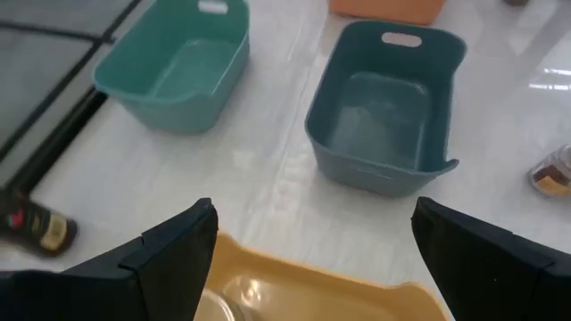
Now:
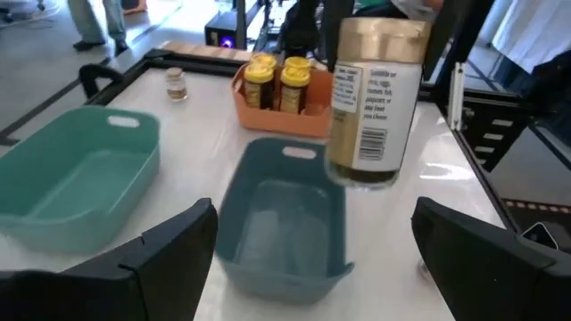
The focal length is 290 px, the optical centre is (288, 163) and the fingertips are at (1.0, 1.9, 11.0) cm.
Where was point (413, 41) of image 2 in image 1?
out of view
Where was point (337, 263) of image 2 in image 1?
[434, 160]
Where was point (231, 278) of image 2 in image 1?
[320, 162]
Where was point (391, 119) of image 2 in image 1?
out of view
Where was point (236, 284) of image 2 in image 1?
[324, 169]
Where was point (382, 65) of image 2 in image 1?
out of view
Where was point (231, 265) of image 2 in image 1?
[322, 149]
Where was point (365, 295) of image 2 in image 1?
[461, 196]
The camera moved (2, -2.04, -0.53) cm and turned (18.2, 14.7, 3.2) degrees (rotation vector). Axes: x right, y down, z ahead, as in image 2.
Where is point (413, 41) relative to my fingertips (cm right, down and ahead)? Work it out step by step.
Match in image 1: out of view, so can't triangulate
Depth ≈ 16.8 cm
Right of the camera ≈ 7.4 cm
Down from the camera ≈ -7.1 cm
Offset = (right, down, depth) - fingertips = (7.4, -7.1, 16.8) - (1.0, 1.9, 11.0) = (6.4, -9.0, 5.8) cm
Between the fingers? no
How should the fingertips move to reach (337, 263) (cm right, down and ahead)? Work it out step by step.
Match in image 1: (434, 160)
Lens distortion: small
Corrected for the turn = (434, 160) rotated by (-18.2, -14.7, -3.2) degrees = (356, 245)
Shift in x = 356 - 337 = 19 px
Pixels from centre = 356 - 288 = 68 px
Depth = (focal length × move right - pixels from centre × move ahead) / shift = (290 × 2 - 68 × (-0.53)) / 19 = (580 - (-36.04)) / 19 = 616.04 / 19 = 32.4 cm
Right of the camera ≈ 5.6 cm
Down from the camera ≈ 11.3 cm
Offset = (right, down, depth) - fingertips = (5.6, 11.3, 32.4) - (1.0, 1.9, 11.0) = (4.6, 9.4, 21.4) cm
Between the fingers? no
